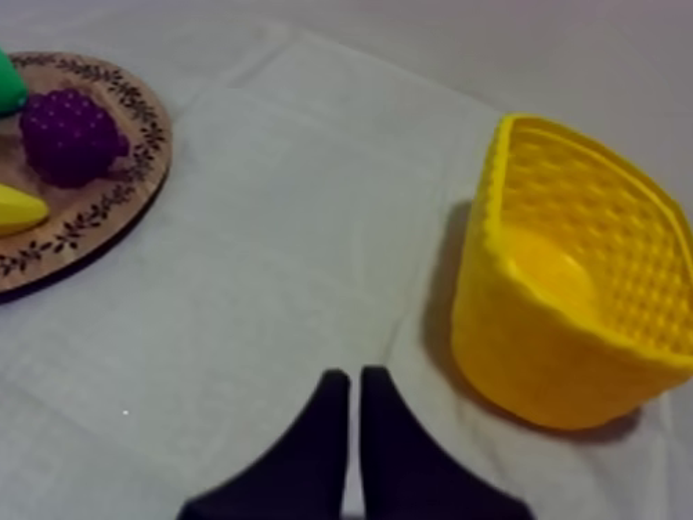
<question>Estimate depth: the grapes located at 71,134. Give it in cm. A rough figure will do. Write numbers in words.</question>
<answer>Thirty-two centimetres.</answer>
<question>As seen in the photo, which lies farther from the camera: the basket located at 588,299 or point 248,65?</question>
<answer>Point 248,65.</answer>
<question>Along the viewing direction, how far away is point 89,260, in cm? A rough figure will do. Write numbers in words.</question>
<answer>Thirty-one centimetres.</answer>
<question>depth from camera for point 36,112
Give it in cm. A rough figure will do. Write numbers in words.</question>
<answer>Thirty-two centimetres.</answer>
<question>Compute the depth of point 281,408 in camera coordinates. Give it in cm. A rough figure will do. Write numbers in words.</question>
<answer>Twenty-eight centimetres.</answer>
<question>Which is the more distant of point 498,159 and point 248,83?</question>
<answer>Point 248,83.</answer>
